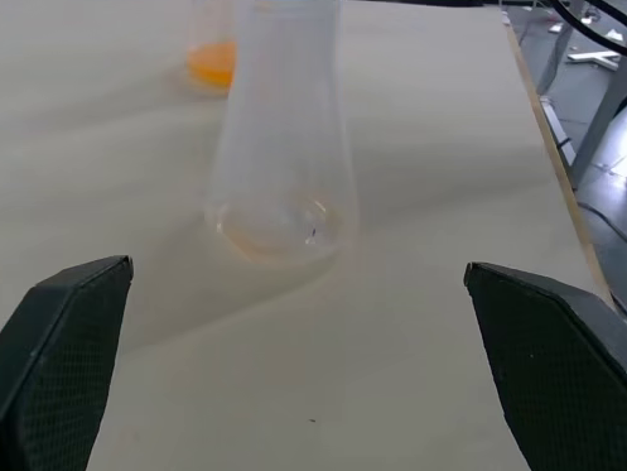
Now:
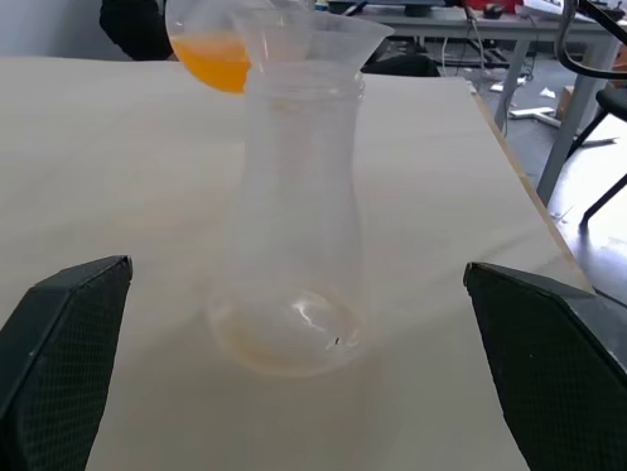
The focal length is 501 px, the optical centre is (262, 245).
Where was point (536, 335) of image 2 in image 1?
on the gripper
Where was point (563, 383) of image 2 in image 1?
on the gripper
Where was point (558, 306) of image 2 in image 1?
on the gripper
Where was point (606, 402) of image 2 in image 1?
on the gripper
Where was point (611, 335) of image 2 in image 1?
on the gripper
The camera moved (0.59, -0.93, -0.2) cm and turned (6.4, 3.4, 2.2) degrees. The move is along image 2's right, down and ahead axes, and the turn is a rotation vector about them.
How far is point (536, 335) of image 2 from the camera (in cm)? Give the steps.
Match in image 1: it moves with the camera, so can't triangulate
Estimated depth ≈ 7.7 cm
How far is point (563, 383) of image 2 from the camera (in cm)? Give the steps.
Match in image 1: it moves with the camera, so can't triangulate
Estimated depth ≈ 7.0 cm
